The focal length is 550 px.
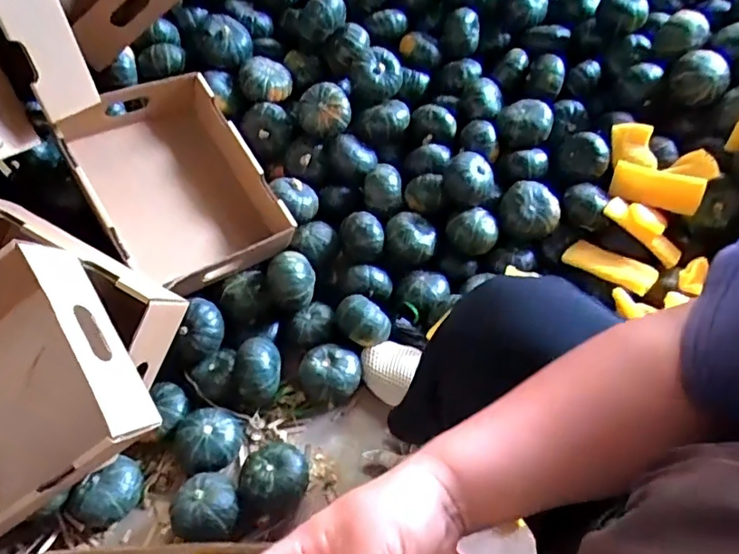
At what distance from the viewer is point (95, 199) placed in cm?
82.4

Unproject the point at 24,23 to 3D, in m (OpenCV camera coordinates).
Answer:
(-0.452, -0.332, 0.725)

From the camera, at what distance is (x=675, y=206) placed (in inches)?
37.94

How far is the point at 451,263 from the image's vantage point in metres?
0.964

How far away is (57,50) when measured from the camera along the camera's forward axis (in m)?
0.769

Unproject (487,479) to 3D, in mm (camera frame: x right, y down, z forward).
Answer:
(66, 113, 309)

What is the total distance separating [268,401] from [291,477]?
14.0 centimetres

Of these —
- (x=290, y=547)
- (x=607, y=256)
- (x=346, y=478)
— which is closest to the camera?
(x=290, y=547)

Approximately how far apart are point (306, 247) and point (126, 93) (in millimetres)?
444

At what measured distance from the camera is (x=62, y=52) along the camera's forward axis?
2.539 ft

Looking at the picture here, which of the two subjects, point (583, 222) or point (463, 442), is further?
point (583, 222)

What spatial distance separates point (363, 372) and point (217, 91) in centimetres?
59.9

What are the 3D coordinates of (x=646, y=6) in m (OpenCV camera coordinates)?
(0.500, -0.489, 0.998)

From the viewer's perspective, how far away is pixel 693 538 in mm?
191

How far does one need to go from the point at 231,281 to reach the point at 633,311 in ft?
2.137

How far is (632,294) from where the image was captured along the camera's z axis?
2.867ft

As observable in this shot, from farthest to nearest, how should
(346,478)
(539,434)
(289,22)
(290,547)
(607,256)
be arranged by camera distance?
(289,22) > (607,256) > (346,478) > (539,434) > (290,547)

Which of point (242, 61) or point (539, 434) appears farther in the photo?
point (242, 61)

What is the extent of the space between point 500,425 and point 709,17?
100.5 cm

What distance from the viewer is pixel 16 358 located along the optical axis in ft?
2.470

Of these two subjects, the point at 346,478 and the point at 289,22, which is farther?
the point at 289,22

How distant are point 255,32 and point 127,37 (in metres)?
0.274

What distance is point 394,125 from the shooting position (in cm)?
104.3
